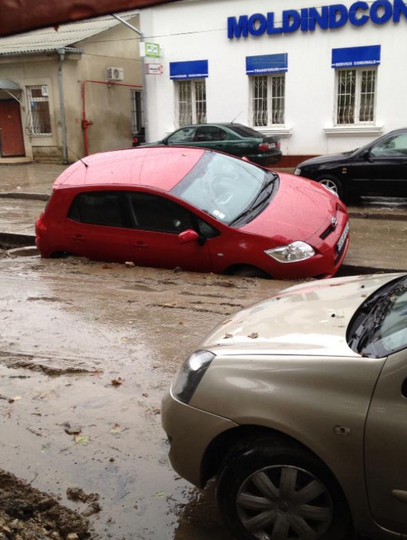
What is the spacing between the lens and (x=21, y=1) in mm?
1633

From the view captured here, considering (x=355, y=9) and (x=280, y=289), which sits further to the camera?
(x=355, y=9)

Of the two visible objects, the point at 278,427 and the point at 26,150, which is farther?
the point at 26,150

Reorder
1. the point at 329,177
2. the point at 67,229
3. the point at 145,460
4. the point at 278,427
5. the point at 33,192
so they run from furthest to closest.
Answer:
the point at 33,192 → the point at 329,177 → the point at 67,229 → the point at 145,460 → the point at 278,427

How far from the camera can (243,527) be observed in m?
3.23

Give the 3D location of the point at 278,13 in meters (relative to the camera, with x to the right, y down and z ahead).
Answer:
(2.37, -8.08, 19.46)

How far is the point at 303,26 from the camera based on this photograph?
19.2 meters

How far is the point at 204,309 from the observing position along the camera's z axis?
659cm

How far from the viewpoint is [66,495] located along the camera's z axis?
3.79m

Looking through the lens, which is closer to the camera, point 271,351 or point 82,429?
point 271,351

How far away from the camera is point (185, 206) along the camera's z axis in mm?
7394

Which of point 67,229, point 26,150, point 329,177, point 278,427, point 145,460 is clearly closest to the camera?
point 278,427

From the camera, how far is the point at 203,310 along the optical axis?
21.6ft

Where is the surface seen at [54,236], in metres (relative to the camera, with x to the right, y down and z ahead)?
(-2.07, -0.46, 8.48)

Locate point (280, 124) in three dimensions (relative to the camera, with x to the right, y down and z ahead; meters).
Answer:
(2.55, -4.83, 20.52)

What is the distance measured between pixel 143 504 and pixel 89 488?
1.28 ft

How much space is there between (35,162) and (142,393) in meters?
22.7

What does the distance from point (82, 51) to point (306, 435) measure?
2397cm

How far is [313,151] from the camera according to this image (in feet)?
65.8

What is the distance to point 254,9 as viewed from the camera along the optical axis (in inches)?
780

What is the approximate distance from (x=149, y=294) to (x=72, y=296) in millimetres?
936

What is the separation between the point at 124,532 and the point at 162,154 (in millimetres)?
5862

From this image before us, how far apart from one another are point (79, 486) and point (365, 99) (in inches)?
694
